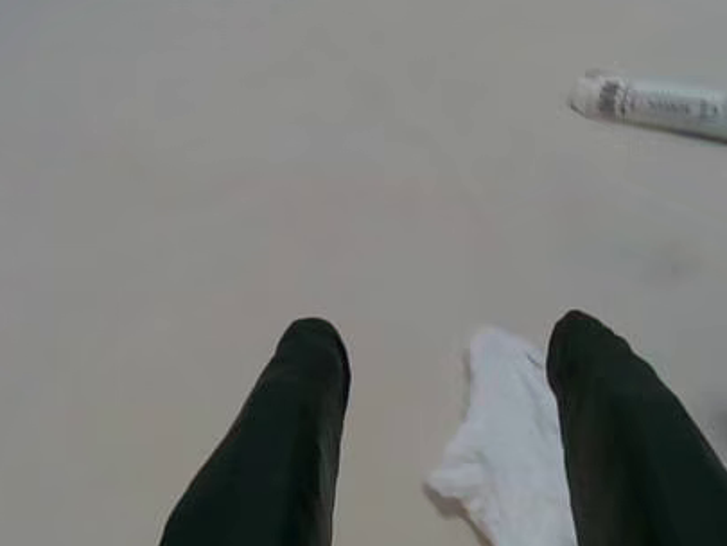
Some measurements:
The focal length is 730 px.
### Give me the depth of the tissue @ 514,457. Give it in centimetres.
It's roughly 25.4 cm from the lens.

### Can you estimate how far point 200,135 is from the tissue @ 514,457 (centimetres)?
About 27.0 cm apart.

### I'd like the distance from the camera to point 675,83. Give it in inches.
It's about 14.6 in away.

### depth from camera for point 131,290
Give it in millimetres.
Maybe 343 mm.

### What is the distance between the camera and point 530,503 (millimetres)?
It's 242 mm away.

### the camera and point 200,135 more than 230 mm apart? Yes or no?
yes

